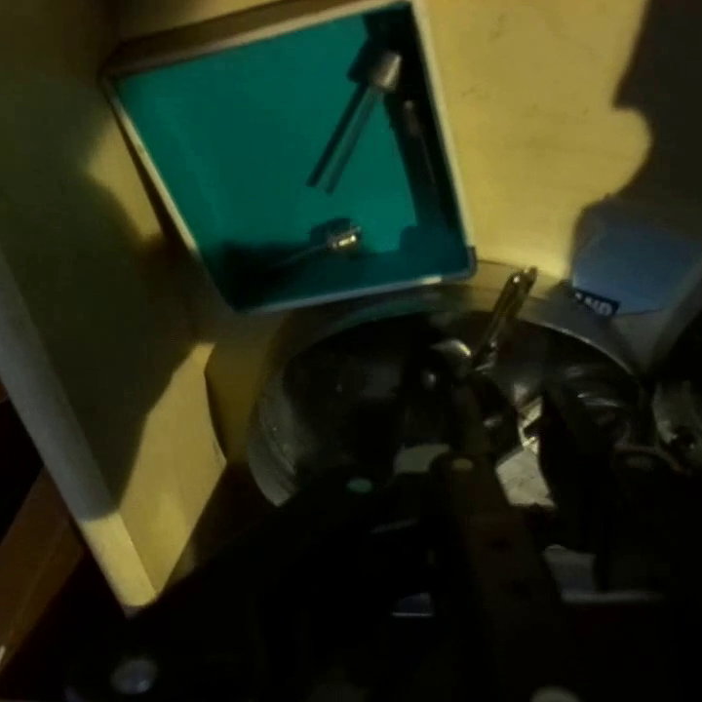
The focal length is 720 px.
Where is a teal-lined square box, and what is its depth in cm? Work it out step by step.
Position in the image: (197, 137)
Edge pixels: (157, 188), (441, 124)
Apparent span = √((441 - 157)² + (188 - 124)²) = 291 px
True span ≈ 7.0 cm
Depth = focal length × true span / apparent span = 720 × 7.0 / 291 = 17.3 cm
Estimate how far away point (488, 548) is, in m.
0.096
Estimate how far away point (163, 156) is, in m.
0.170
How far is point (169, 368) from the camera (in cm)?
20.5
